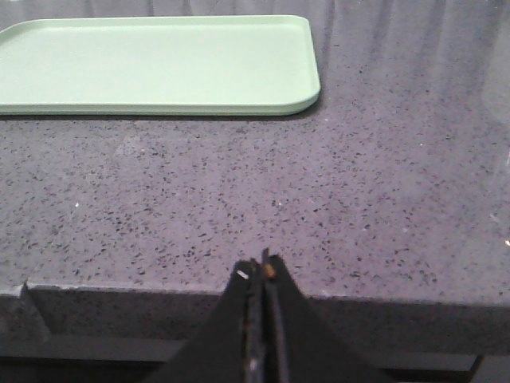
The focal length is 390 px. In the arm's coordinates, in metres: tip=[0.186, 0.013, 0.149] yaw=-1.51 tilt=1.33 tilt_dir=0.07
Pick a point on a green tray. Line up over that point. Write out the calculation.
Green tray: pixel (160, 67)
Spot straight below the gripper: (269, 374)
Gap right in the image ≈ -0.097 m
Gap up in the image ≈ 0.310 m
Image right, in the arm's axes = (cos(yaw), sin(yaw)) = (cos(-1.51), sin(-1.51)) = (0.061, -0.998)
Image up, in the arm's axes = (-sin(yaw), cos(yaw)) = (0.998, 0.061)
Move = gap right * image right + gap up * image up = -0.097 * (0.061, -0.998) + 0.310 * (0.998, 0.061) = (0.303, 0.116) m
New position = tip + move = (0.186, 0.013) + (0.303, 0.116) = (0.489, 0.129) m
Distance to move = sqrt(0.303^2 + 0.116^2) = 0.324 m
Lined up before the move (within 0.02 m)? 0.324 >= 0.02, so no
